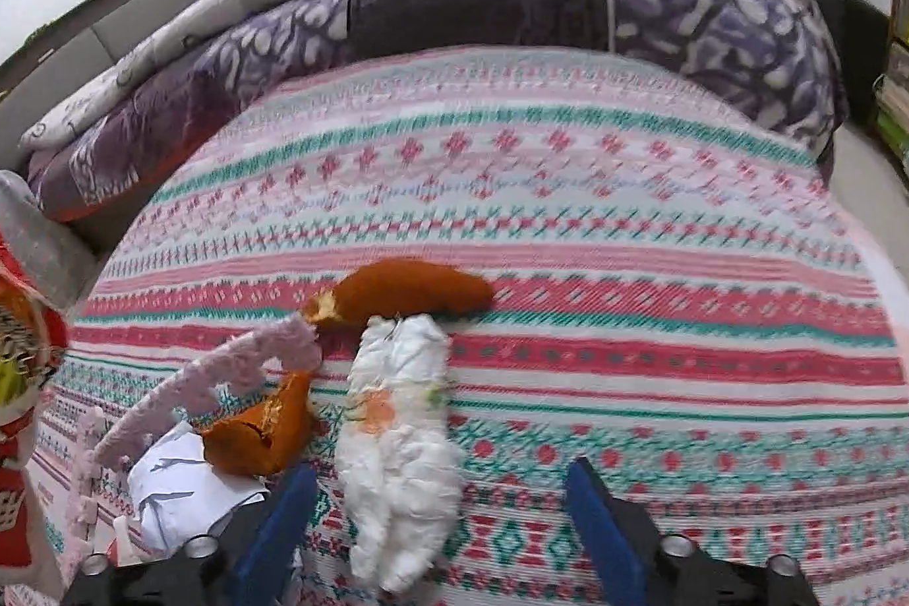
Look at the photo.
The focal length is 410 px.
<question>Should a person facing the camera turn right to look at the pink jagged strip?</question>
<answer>yes</answer>
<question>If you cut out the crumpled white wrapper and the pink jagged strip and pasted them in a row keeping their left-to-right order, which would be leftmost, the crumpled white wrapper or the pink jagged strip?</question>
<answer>the pink jagged strip</answer>
